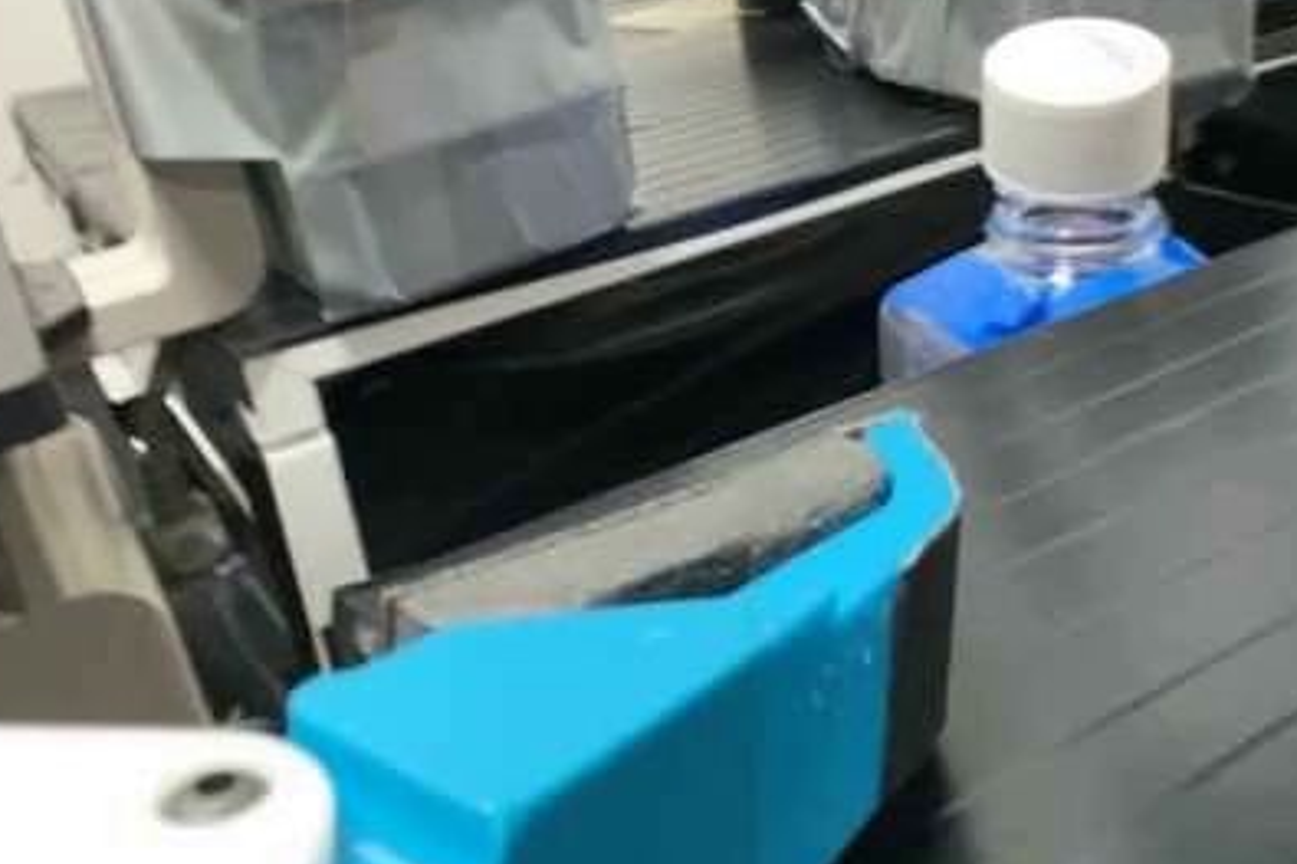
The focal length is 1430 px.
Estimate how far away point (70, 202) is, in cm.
54.4
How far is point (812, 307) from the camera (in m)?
0.647
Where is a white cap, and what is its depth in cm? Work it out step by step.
Pixel: (1072, 87)
Edge pixels: (983, 110), (1167, 110)
Size in pixels = 1167 - 983 = 184 px
Real size: about 3.9 cm
Depth = focal length * real size / size in pixels = 1430 * 3.9 / 184 = 30.3 cm
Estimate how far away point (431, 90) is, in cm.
32.8
